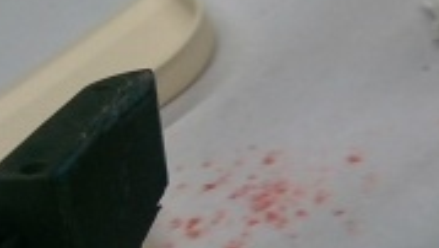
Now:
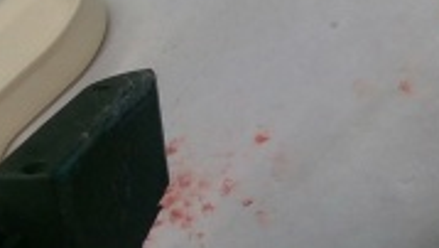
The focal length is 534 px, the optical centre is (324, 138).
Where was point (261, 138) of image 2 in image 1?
[354, 159]
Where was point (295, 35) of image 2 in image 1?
[389, 73]
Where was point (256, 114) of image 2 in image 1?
[350, 137]
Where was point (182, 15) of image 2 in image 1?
[285, 46]
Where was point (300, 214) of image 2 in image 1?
[387, 227]
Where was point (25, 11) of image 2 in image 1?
[139, 27]
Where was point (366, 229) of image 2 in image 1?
out of view
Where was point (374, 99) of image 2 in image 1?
out of view
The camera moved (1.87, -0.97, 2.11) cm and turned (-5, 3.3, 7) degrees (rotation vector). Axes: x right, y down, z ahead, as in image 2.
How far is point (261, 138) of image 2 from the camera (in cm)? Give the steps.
Same point in image 1: (354, 159)
Lens distortion: small
Corrected for the turn = (354, 159) rotated by (5, -3.3, -7) degrees = (323, 111)
Parallax in x = 323 - 261 = 62 px
Pixels from centre = 323 - 324 = -1 px
Depth = (focal length · move right - pixels from centre · move ahead) / parallax = (534 · 1.87 - (-1) · 2.11) / 62 = (998.58 - (-2.11)) / 62 = 1000.69 / 62 = 16.1 cm
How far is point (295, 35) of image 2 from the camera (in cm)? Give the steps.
Same point in image 1: (389, 73)
Lens distortion: small
Corrected for the turn = (389, 73) rotated by (5, -3.3, -7) degrees = (347, 20)
Parallax in x = 347 - 295 = 52 px
Pixels from centre = 347 - 324 = 23 px
Depth = (focal length · move right - pixels from centre · move ahead) / parallax = (534 · 1.87 - 23 · 2.11) / 52 = (998.58 - 48.53) / 52 = 950.05 / 52 = 18.3 cm
